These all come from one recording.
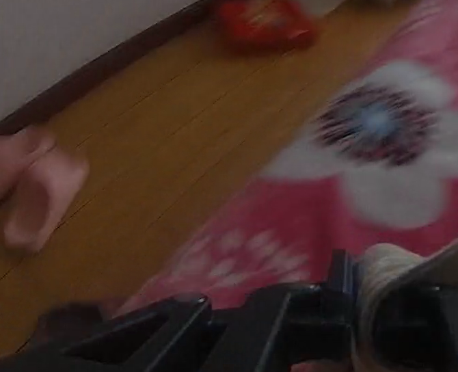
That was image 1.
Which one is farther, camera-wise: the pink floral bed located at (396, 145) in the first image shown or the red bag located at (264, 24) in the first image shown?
the red bag
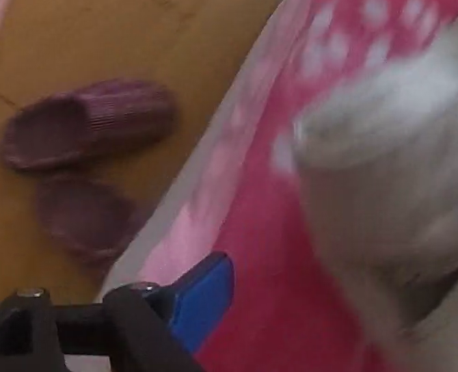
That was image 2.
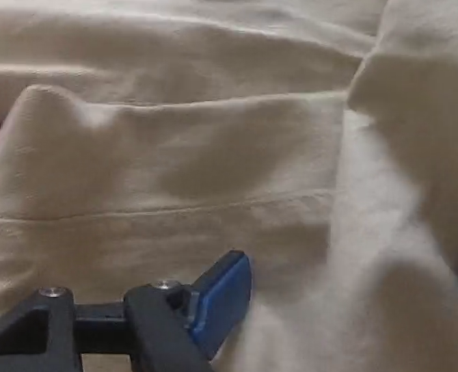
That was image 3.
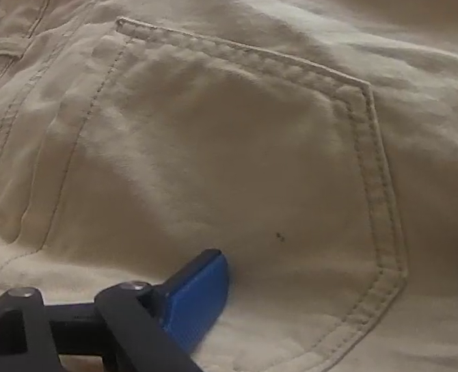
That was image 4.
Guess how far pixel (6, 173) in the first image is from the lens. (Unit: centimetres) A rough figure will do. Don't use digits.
ninety-four centimetres
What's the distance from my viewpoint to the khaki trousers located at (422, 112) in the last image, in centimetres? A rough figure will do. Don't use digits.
fifteen centimetres
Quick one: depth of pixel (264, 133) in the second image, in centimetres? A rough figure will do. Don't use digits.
twenty-five centimetres
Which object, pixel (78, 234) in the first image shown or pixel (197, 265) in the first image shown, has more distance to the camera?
pixel (78, 234) in the first image shown
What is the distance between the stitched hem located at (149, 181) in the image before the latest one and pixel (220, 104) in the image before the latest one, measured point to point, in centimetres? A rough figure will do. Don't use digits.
three centimetres
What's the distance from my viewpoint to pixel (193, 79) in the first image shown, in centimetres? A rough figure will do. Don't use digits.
one hundred twenty centimetres
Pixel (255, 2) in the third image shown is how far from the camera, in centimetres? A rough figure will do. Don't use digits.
nineteen centimetres
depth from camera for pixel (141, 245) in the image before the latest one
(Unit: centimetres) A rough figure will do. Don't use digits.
sixteen centimetres
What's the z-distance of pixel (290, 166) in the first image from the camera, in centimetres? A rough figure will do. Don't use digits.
forty-two centimetres
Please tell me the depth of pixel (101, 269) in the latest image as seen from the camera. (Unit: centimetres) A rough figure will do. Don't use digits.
seventeen centimetres
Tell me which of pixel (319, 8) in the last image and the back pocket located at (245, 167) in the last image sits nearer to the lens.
the back pocket located at (245, 167) in the last image
